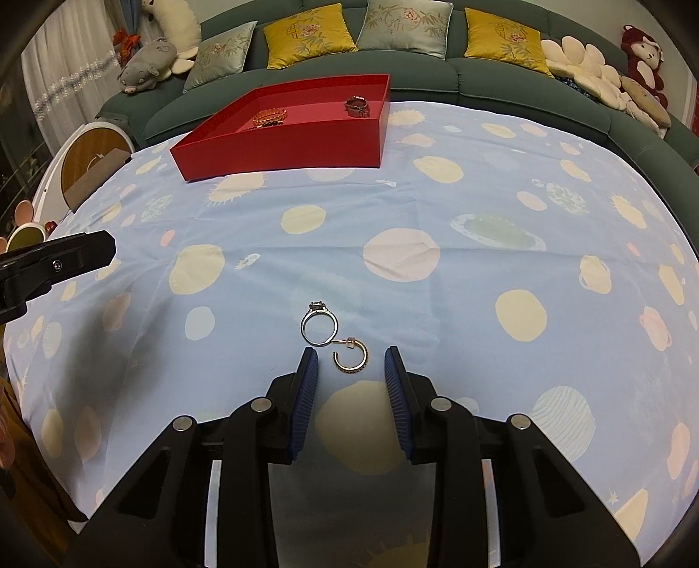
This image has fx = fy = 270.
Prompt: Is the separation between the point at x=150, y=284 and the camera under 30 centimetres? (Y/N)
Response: Y

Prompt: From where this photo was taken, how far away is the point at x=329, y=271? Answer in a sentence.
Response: It's about 16.4 centimetres away.

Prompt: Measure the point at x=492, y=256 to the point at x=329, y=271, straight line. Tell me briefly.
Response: ~10.6 centimetres

